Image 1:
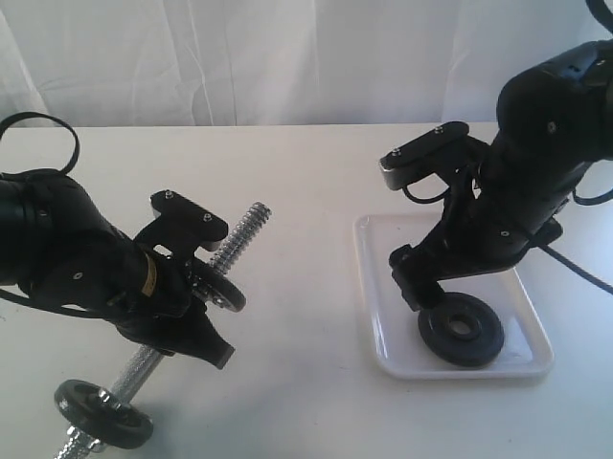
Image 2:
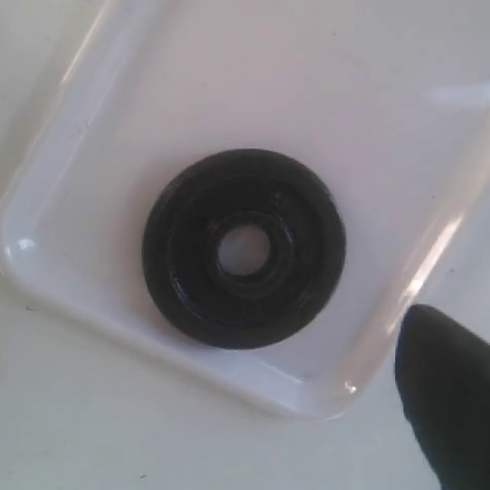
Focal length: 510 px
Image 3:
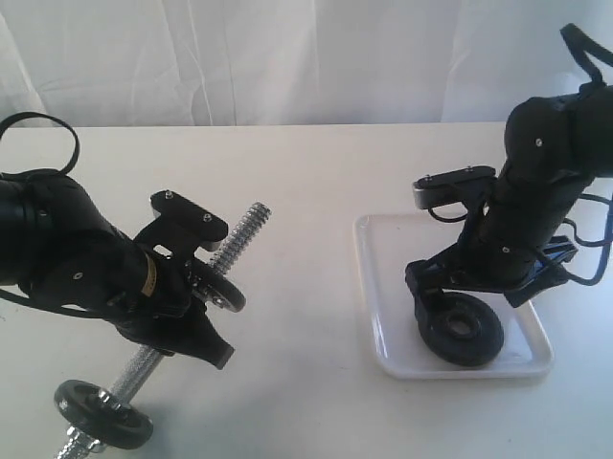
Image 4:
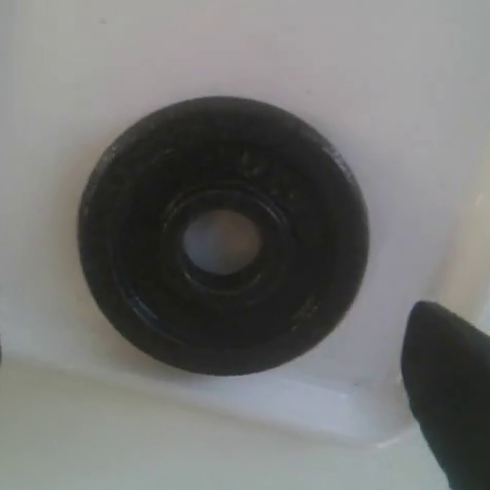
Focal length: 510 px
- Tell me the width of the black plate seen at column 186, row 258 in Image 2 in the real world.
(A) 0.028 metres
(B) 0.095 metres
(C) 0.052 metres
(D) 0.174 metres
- (B) 0.095 metres
